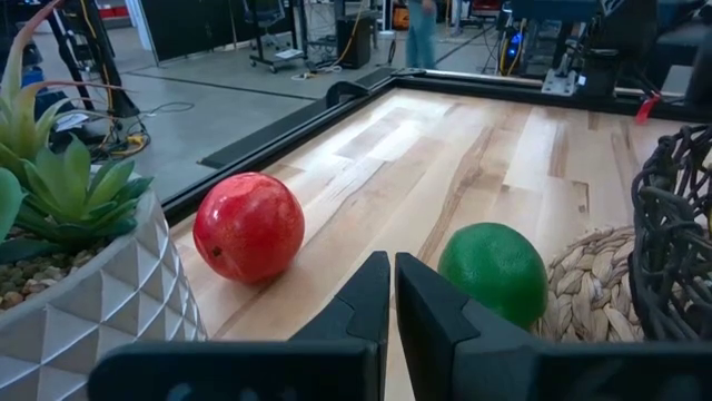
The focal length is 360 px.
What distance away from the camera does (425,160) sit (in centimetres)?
47.0

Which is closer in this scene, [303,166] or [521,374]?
[521,374]

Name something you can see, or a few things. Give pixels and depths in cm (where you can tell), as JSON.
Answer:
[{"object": "lime", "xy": [493, 274], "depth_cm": 20.8}, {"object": "plant pot", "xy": [83, 294], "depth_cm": 13.7}, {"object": "basket", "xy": [673, 244]}, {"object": "apple", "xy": [248, 225], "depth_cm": 24.8}]

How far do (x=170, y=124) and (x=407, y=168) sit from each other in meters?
3.312

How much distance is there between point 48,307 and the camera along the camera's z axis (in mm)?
128

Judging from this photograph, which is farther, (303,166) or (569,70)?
(569,70)

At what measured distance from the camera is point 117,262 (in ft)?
0.486

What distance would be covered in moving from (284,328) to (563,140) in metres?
0.478

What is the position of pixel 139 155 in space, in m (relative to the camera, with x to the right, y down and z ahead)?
(-1.642, -0.373, 2.675)

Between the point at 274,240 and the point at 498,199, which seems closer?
the point at 274,240

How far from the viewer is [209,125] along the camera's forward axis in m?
3.144

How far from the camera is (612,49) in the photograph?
0.574 m

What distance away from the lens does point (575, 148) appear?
0.497m

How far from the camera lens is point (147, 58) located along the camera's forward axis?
507.7 centimetres

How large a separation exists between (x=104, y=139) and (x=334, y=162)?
333.1 cm

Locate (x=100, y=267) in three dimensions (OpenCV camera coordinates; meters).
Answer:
(-0.102, 0.025, 0.141)

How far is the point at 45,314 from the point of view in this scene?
128mm

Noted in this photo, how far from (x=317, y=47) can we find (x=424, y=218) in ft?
17.097
